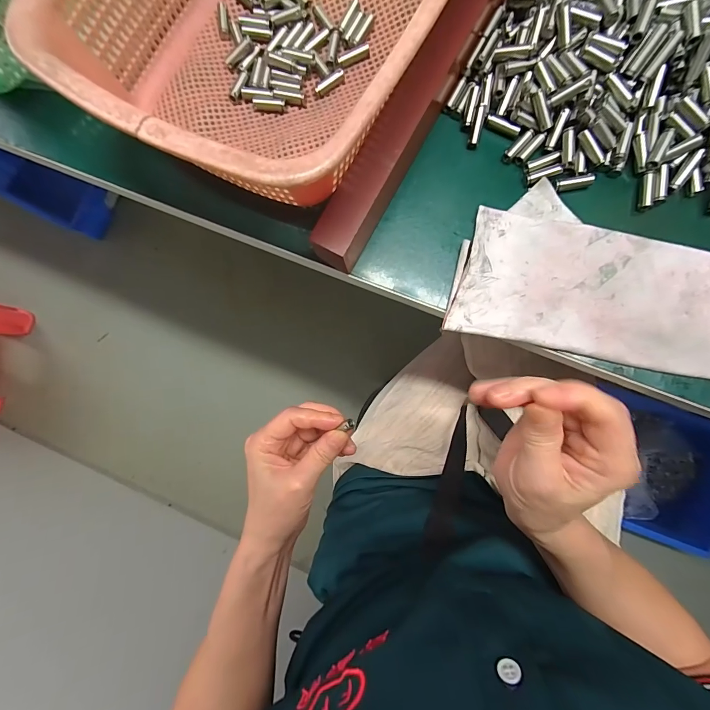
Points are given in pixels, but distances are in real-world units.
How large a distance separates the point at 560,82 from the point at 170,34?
0.28m

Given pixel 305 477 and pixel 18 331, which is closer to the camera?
pixel 305 477

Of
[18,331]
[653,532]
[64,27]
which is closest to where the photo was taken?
[64,27]

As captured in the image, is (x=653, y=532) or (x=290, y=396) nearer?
(x=653, y=532)

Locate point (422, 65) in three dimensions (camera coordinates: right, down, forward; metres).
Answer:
(0.042, -0.183, 0.210)

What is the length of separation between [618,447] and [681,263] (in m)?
0.14

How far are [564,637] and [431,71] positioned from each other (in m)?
0.34

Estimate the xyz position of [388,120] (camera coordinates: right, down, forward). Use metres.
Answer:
(0.021, -0.148, 0.211)

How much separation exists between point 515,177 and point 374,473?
1.045ft

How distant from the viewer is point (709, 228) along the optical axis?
0.23 metres

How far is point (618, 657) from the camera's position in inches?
7.25

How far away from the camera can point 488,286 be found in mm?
231

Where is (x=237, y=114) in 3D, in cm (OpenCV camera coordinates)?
(-9.0, -18.4, 25.4)

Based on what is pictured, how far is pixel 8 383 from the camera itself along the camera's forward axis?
3.721 feet

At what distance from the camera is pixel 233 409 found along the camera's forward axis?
1.18m

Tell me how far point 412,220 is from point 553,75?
12.6 cm

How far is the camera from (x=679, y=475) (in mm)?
856

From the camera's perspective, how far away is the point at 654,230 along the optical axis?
23.0 cm

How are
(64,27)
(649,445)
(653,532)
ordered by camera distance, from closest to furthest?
(64,27)
(653,532)
(649,445)

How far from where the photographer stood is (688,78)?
20.7cm

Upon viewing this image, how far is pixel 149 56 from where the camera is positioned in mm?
247

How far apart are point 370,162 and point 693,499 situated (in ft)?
3.81

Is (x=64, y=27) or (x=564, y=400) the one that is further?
(x=64, y=27)
